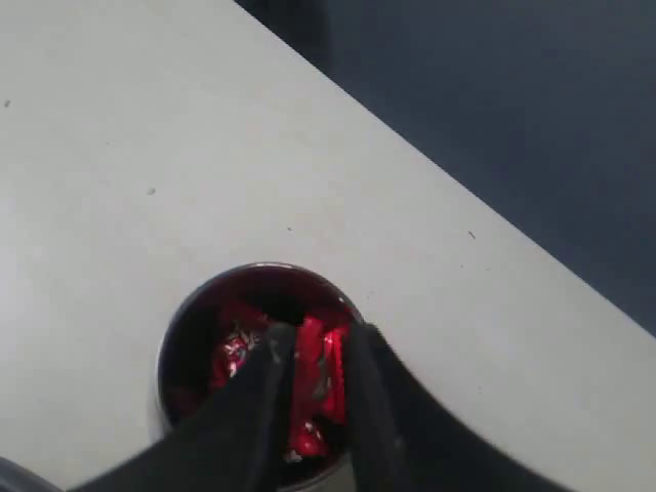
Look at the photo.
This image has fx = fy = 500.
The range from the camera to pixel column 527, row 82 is 0.56 m.
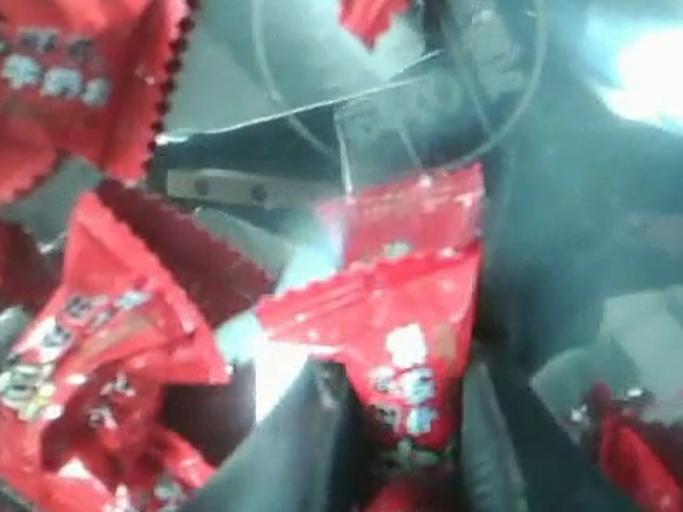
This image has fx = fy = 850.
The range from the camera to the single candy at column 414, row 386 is 0.10 m.
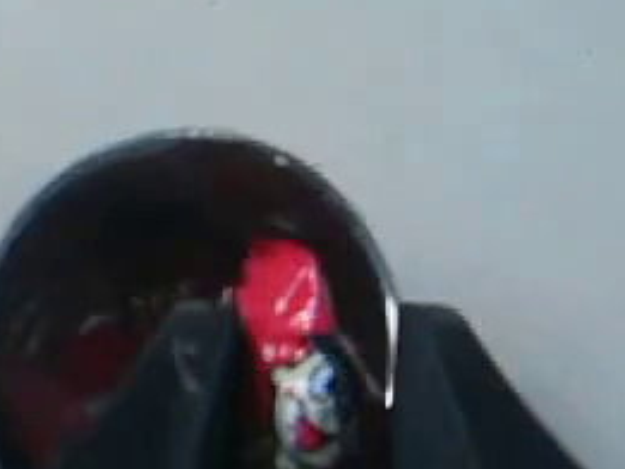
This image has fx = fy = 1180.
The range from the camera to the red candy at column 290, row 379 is 0.10 m.
